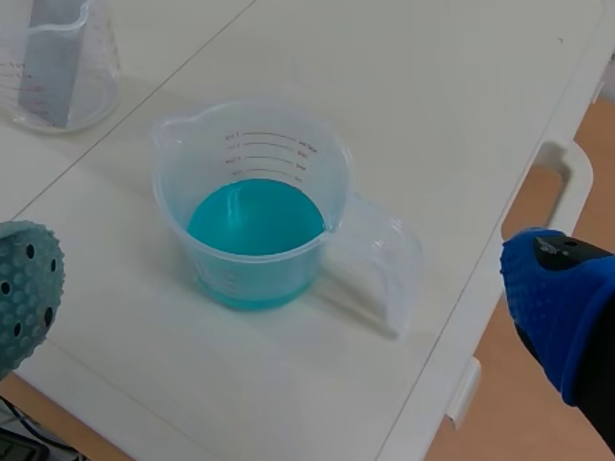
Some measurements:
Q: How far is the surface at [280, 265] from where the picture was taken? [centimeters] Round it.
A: The range from the camera to the surface at [280, 265] is 25 centimeters.
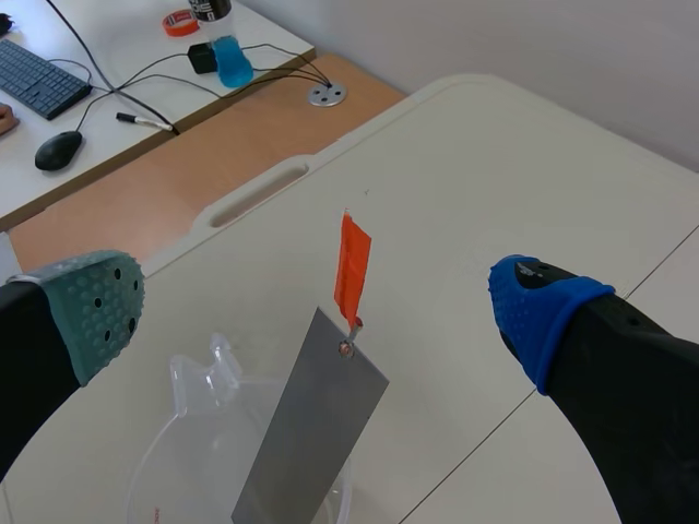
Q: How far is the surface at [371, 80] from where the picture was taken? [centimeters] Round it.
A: The range from the camera to the surface at [371, 80] is 83 centimeters.
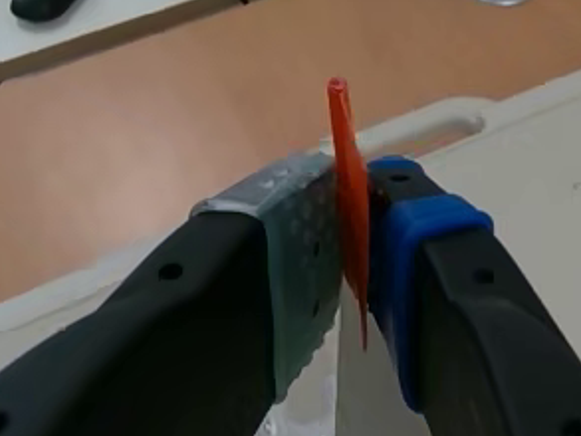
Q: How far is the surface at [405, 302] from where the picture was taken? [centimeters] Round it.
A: The range from the camera to the surface at [405, 302] is 10 centimeters.
